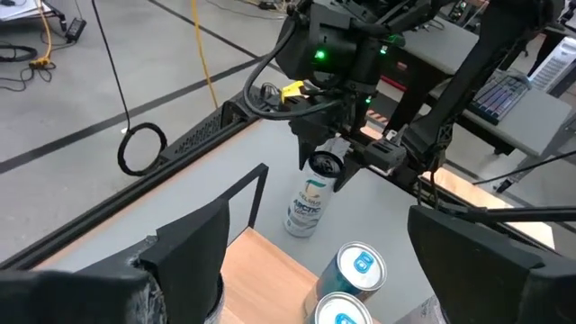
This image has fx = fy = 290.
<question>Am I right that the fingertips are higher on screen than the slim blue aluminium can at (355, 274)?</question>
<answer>Yes.</answer>
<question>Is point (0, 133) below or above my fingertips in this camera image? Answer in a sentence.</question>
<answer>Point (0, 133) appears above the fingertips in the camera image.</answer>
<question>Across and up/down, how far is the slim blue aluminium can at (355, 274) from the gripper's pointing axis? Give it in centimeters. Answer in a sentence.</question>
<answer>To line the gripper up with the slim blue aluminium can at (355, 274) in its own frame, it should move 5.3 cm to the right and 14.3 cm down.</answer>
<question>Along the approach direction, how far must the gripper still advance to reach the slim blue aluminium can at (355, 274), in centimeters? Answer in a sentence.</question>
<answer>The slim blue aluminium can at (355, 274) lies ahead of the gripper tips, along the gripper axis, by 13.6 cm.</answer>
